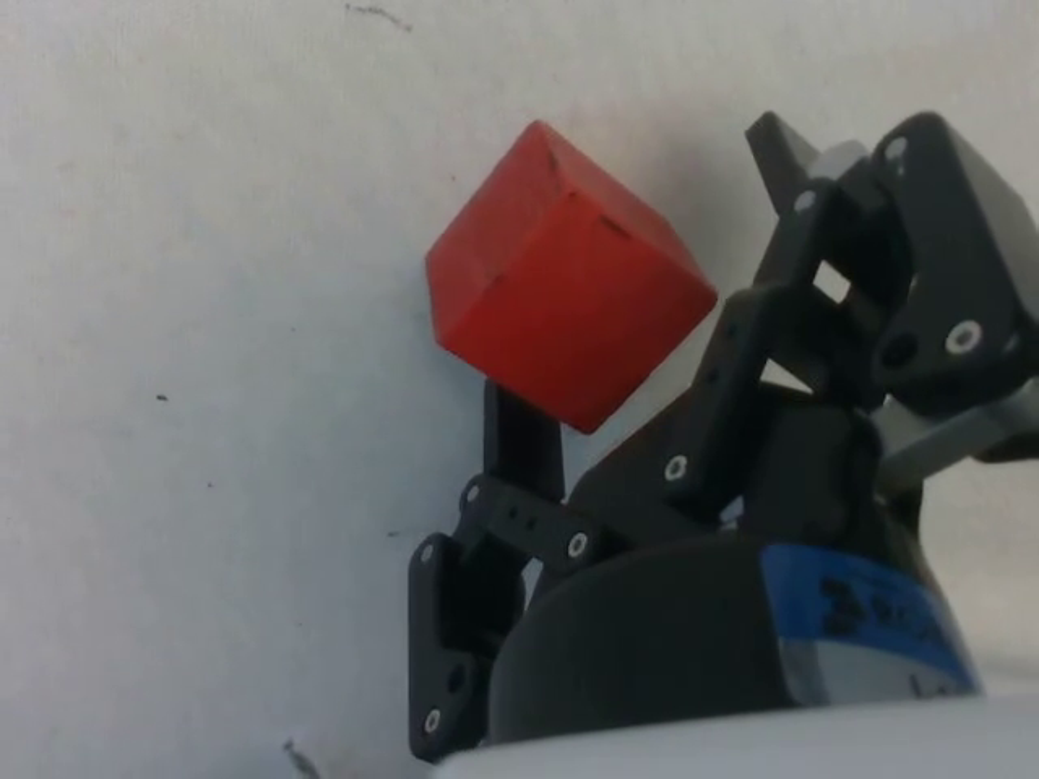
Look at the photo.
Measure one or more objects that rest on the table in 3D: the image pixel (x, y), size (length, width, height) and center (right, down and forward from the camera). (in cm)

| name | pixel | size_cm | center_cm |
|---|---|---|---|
| red cube | [554, 281] | [5.0, 4.9, 4.8] | [1.1, -3.1, 25.0] |

